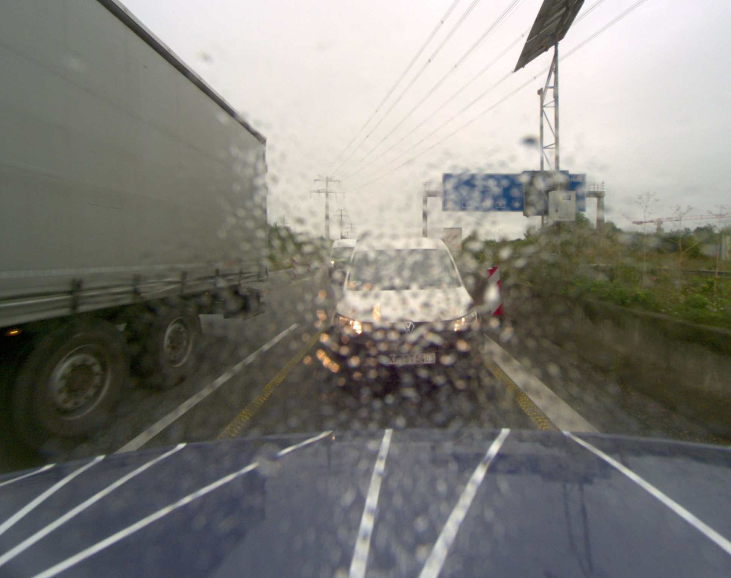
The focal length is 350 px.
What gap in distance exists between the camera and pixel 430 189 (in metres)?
38.5

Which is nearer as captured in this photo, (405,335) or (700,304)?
(405,335)

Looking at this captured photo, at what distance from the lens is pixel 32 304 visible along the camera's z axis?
8.69ft

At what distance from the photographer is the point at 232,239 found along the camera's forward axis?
222 inches

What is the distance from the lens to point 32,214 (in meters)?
2.63

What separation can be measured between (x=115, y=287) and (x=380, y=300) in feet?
8.47

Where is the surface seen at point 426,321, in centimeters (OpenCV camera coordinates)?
(69, 34, 375)

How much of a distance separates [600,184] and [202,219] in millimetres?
44792

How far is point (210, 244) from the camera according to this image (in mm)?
5031

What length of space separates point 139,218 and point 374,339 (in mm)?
2690

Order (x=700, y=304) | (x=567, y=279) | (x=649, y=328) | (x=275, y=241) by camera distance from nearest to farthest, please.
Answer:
(x=649, y=328), (x=700, y=304), (x=567, y=279), (x=275, y=241)

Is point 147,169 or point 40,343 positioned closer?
point 40,343

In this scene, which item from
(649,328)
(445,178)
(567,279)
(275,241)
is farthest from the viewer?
(275,241)

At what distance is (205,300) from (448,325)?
3349mm

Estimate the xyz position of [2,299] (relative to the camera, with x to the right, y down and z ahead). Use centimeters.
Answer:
(-232, 6, 243)

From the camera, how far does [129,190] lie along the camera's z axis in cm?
353

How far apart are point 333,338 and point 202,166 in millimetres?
3052

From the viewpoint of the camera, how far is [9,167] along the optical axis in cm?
246

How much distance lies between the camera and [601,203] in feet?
120

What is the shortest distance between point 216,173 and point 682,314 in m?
6.30

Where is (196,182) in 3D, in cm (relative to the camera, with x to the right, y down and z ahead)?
(-220, -141, 464)

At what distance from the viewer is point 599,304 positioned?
4.46m

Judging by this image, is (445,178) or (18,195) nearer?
(18,195)
